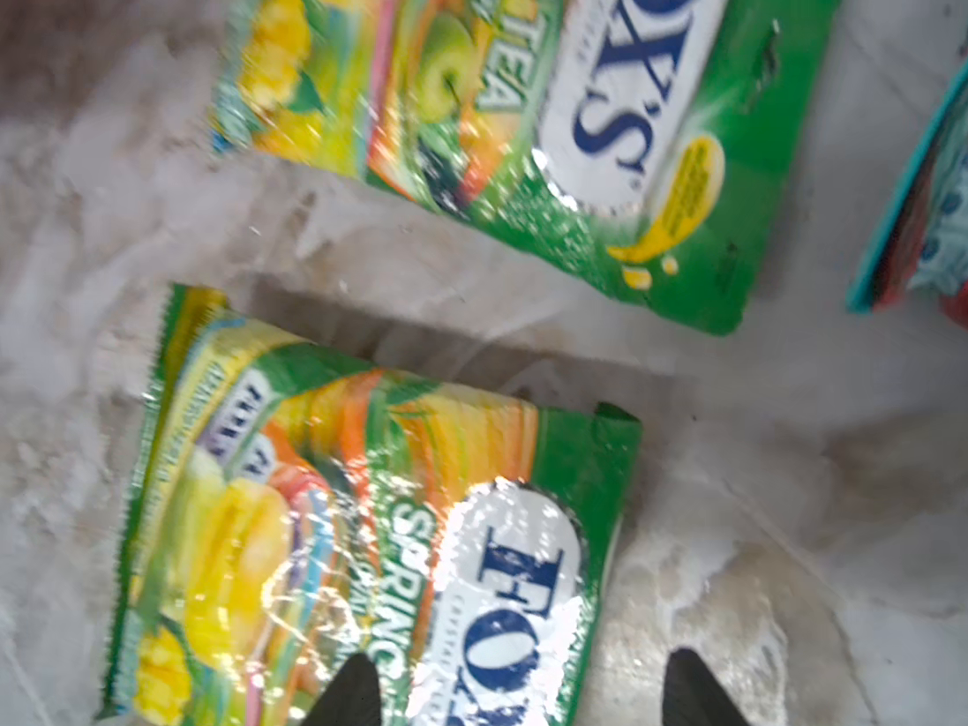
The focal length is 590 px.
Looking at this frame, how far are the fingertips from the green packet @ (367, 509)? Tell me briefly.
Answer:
From the fingertips, the distance to the green packet @ (367, 509) comes to 7.0 cm.
